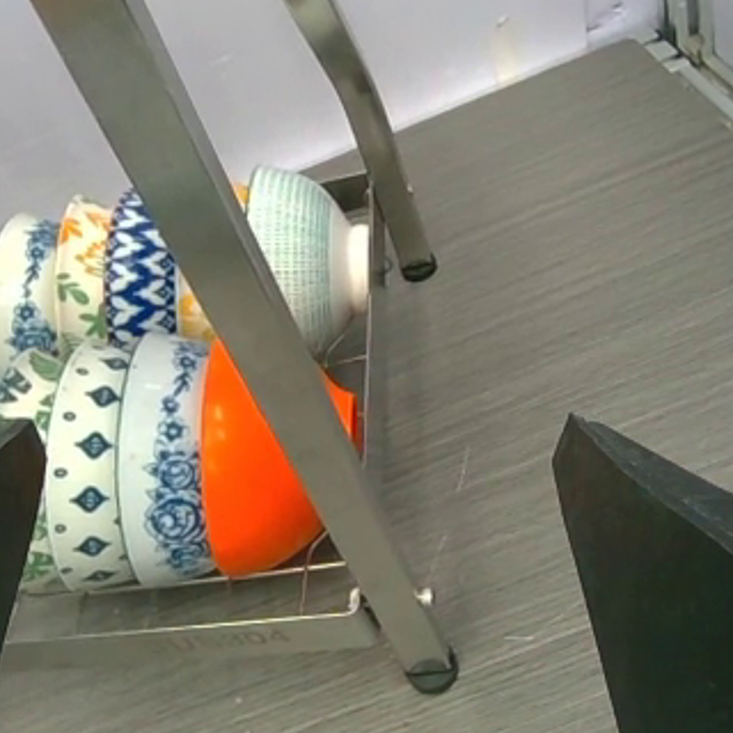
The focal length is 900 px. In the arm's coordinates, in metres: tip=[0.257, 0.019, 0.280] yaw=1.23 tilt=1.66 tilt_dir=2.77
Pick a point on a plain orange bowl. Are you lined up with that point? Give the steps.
Plain orange bowl: pixel (262, 518)
Where the gripper would land if it went straight down: below the image
Gap right in the image ≈ -0.079 m
Gap up in the image ≈ 0.111 m
Image right, in the arm's axes = (cos(yaw), sin(yaw)) = (cos(1.23), sin(1.23)) = (0.334, 0.942)
Image up, in the arm's axes = (-sin(yaw), cos(yaw)) = (-0.942, 0.334)
Move = gap right · image right + gap up · image up = -0.079 · (0.334, 0.942) + 0.111 · (-0.942, 0.334) = (-0.131, -0.037) m
Goal = tip + move = (0.257, 0.019) + (-0.131, -0.037) = (0.126, -0.018) m
Distance to move = √((-0.131)² + (-0.037)²) = 0.136 m
Lined up (within 0.02 m)? 0.136 ≥ 0.02, so no
